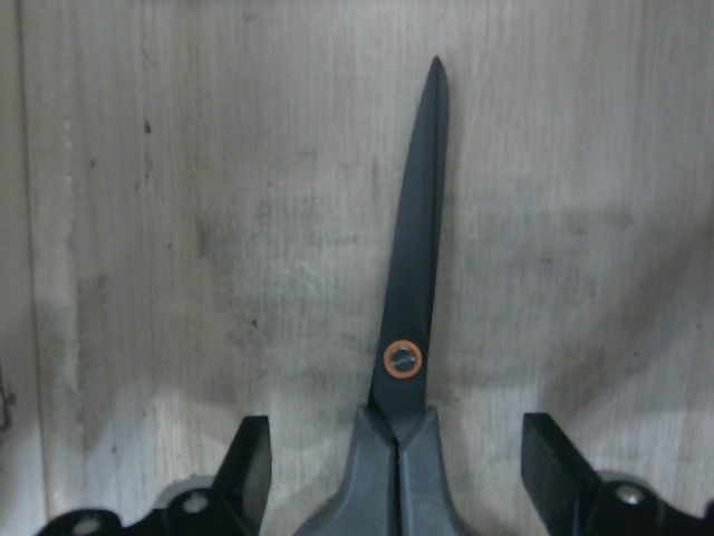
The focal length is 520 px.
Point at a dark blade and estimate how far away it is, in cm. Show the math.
Location: (395, 396)
Opposite edges: (394, 431), (430, 70)
Span in the image = √((430 − 394)² + (431 − 70)²) = 363 px
True span ≈ 9.9 cm
Distance = focal length × true span ÷ span in the image = 520 × 9.9 ÷ 363 = 14.2 cm
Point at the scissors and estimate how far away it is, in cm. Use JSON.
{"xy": [393, 491], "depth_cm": 14.0}
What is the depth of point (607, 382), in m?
0.15
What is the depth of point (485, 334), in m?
0.15
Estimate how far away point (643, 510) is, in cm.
10.2
